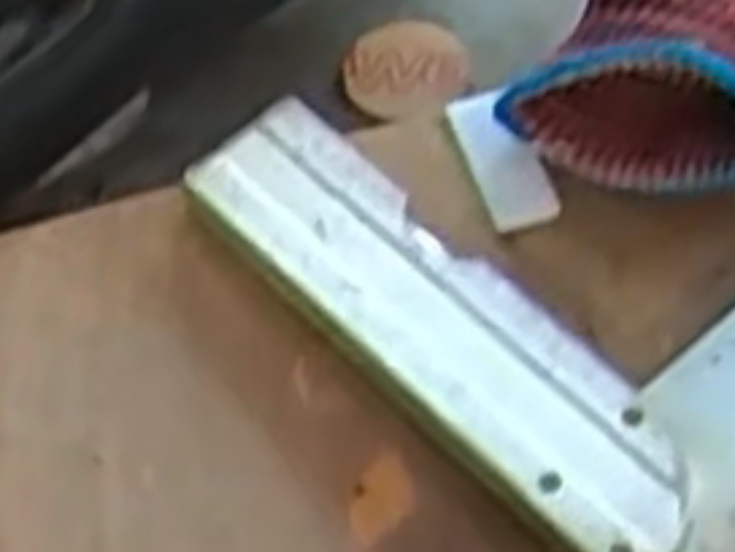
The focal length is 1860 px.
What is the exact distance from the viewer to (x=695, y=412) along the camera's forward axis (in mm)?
393

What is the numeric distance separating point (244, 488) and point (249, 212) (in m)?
0.067

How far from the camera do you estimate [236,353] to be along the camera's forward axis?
0.421 m

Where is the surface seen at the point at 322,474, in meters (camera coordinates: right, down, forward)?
(-0.010, 0.043, 0.401)

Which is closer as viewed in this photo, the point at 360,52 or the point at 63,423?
the point at 63,423

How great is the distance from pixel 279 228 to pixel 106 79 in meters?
0.078

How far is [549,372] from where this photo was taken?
15.73 inches

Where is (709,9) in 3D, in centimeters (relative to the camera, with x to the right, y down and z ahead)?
(8.3, -6.5, 44.9)

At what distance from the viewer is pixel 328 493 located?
0.399 m

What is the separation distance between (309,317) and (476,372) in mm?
42

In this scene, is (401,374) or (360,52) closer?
(401,374)

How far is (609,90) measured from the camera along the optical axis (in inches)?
17.17

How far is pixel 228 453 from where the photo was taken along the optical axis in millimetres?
405

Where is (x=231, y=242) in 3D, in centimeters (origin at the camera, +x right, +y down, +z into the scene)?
(-3.1, -0.8, 42.9)

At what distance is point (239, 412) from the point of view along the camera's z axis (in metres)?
0.410

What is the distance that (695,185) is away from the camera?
423mm

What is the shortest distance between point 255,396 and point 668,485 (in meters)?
0.093

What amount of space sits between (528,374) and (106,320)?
0.099 metres

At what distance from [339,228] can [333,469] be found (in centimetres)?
5.8

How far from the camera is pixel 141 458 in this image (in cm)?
40.4
